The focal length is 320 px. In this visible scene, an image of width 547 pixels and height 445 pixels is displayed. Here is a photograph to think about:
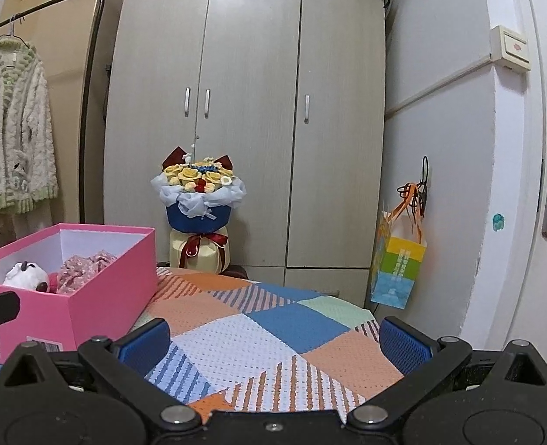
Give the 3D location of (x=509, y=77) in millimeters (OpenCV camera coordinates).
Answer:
(505, -326, 512)

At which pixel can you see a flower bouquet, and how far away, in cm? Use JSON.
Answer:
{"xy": [198, 193], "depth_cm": 87.1}

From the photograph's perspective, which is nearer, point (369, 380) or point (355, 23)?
point (369, 380)

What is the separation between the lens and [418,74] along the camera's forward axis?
919mm

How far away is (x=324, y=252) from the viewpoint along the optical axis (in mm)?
1225

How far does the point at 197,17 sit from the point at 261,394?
1214mm

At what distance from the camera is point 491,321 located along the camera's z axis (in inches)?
23.40

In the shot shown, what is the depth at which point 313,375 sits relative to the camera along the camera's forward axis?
0.342 meters

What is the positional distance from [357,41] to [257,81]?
1.404 feet

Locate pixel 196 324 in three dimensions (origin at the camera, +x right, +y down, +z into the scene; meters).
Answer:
(-0.109, 0.143, 0.438)

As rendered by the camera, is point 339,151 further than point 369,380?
Yes

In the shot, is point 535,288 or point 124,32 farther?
point 124,32

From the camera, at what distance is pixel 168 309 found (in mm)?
472

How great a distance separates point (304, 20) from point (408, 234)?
2.836 feet

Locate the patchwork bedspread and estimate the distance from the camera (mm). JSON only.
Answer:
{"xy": [272, 336], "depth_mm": 423}

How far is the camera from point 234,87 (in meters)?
1.086

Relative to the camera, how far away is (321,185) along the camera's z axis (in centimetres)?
117.9

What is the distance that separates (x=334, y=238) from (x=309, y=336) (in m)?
0.812

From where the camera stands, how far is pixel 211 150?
44.00 inches

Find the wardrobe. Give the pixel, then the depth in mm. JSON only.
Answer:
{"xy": [251, 118], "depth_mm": 1111}
